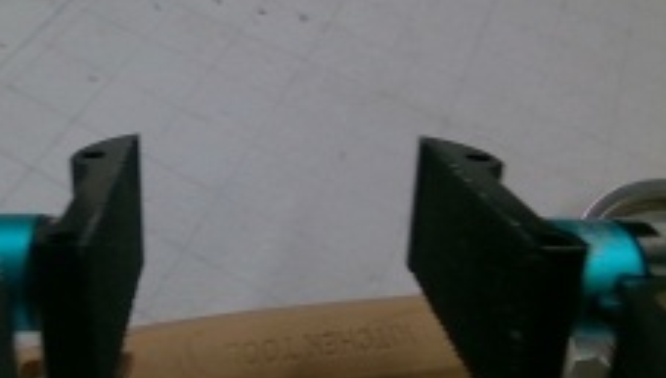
farther target (the spot at (x=558, y=279), the spot at (x=300, y=7)) - the spot at (x=300, y=7)
the spot at (x=503, y=273) depth - 0.083 m
Distance (the spot at (x=183, y=341), the spot at (x=10, y=315)) - 0.074 m
farthest of the spot at (x=183, y=341) and the spot at (x=265, y=27) - the spot at (x=265, y=27)
range to the spot at (x=359, y=326) - 0.142 m
depth at the spot at (x=10, y=315) - 0.060 m
